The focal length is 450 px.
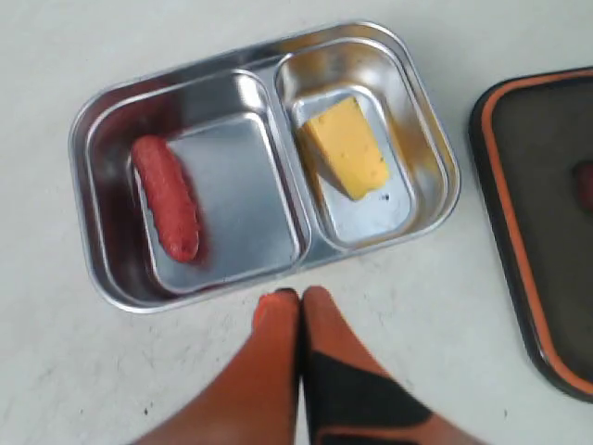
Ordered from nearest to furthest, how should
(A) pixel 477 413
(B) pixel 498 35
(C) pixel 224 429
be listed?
(C) pixel 224 429, (A) pixel 477 413, (B) pixel 498 35

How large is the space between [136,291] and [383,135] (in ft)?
0.64

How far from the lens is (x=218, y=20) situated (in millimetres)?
363

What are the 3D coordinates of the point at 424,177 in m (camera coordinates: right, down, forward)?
(0.084, -0.016, 0.297)

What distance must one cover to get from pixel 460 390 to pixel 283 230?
0.485ft

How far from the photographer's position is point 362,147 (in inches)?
11.61

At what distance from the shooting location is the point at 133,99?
0.29m

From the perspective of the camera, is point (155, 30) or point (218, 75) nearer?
point (218, 75)

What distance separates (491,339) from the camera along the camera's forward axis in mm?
287

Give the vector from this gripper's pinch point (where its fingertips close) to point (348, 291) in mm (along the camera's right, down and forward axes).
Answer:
(34, 27, 181)

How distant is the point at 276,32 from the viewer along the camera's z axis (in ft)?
1.17

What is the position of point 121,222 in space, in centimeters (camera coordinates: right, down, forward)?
(-11.2, 1.3, 29.6)

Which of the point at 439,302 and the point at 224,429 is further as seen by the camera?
the point at 439,302

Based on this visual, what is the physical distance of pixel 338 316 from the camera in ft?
0.33

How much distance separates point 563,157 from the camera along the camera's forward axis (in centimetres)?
31.3

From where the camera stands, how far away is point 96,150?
29.1 centimetres

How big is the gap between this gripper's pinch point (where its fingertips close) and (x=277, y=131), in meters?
0.19

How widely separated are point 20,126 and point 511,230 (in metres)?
0.36

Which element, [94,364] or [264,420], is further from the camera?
[94,364]

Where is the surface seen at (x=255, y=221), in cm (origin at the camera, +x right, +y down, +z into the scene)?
(-2.8, 1.3, 31.6)

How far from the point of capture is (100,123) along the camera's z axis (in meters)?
0.29

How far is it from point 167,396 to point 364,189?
18.4cm

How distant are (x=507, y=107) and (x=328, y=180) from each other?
0.443 ft

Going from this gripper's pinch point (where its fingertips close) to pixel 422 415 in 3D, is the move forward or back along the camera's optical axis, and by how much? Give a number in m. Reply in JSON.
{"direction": "back", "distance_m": 0.055}

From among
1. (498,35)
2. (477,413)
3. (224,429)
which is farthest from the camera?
(498,35)

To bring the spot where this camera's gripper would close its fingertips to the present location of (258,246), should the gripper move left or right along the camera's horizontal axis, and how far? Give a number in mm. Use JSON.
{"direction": "left", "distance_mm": 27}

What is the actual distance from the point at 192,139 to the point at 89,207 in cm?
9.0
